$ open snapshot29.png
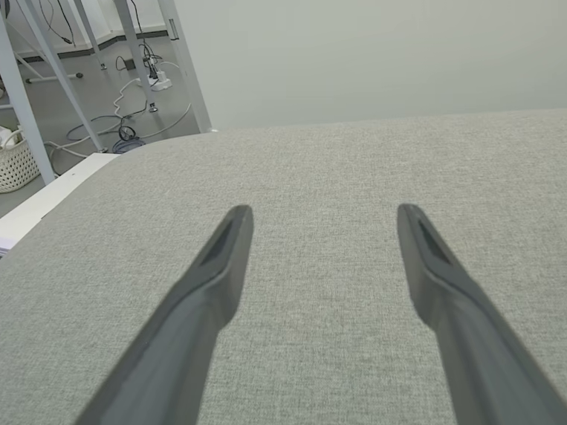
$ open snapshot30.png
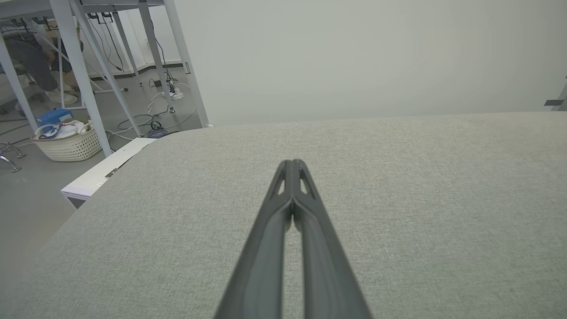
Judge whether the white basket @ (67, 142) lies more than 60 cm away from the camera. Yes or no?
Yes

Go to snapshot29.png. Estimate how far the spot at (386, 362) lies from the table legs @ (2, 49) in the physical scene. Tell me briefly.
Close to 111.2 cm.

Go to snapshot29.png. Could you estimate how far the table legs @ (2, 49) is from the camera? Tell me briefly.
Somewhere near 87.7 cm.

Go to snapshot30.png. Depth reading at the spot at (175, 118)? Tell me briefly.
148.7 cm from the camera.

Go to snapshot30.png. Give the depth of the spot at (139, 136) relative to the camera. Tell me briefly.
The depth is 127.7 cm.

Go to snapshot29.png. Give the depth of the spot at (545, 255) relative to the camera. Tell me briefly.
Depth: 21.5 cm.

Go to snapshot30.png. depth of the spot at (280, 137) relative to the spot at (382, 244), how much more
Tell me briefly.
Around 19.6 cm, I think.

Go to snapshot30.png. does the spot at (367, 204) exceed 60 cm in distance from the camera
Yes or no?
No

